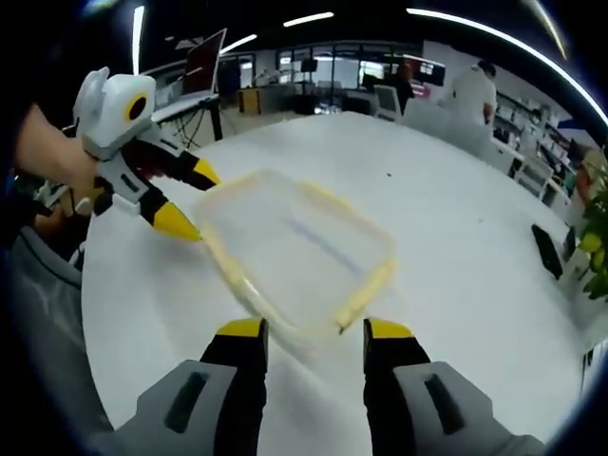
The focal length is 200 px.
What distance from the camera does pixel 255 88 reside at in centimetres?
369.7

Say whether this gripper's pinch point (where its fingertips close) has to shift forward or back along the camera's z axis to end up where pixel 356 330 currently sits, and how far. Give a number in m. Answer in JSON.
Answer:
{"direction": "forward", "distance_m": 0.031}

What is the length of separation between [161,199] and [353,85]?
4864 mm

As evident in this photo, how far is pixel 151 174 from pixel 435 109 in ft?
3.38

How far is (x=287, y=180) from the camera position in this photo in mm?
339

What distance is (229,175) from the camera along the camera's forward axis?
14.10 inches

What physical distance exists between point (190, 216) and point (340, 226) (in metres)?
0.22

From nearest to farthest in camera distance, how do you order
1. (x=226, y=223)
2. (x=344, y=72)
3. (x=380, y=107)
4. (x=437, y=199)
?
(x=226, y=223) → (x=437, y=199) → (x=380, y=107) → (x=344, y=72)

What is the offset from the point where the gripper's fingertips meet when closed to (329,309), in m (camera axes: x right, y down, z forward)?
(0.004, 0.016, 0.046)

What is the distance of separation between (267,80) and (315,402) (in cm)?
564.1

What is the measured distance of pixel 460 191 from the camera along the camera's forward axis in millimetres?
351

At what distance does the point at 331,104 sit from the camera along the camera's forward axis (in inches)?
157.13

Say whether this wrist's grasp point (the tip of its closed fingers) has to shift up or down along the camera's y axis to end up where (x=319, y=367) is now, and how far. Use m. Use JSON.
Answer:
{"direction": "down", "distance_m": 0.053}

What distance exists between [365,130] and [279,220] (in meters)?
0.55

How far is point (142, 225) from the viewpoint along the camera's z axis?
249 mm

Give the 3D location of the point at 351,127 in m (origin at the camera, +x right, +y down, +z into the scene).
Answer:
(0.141, -0.369, 0.642)

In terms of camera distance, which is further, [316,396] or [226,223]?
[226,223]

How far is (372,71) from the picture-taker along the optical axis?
3234 millimetres

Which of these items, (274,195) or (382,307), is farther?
(274,195)

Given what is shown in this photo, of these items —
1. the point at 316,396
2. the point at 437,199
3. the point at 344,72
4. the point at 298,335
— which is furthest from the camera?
the point at 344,72

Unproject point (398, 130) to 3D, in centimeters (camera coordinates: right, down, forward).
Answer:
(34.8, -40.8, 69.1)

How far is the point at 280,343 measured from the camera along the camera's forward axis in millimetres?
149

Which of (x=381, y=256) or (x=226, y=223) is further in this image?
(x=226, y=223)

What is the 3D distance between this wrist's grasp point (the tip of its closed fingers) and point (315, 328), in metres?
0.04

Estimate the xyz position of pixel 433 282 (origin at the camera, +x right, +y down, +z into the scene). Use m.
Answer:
(0.136, 0.058, 0.192)

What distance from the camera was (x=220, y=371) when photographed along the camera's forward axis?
52 mm

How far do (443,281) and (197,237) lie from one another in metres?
0.26
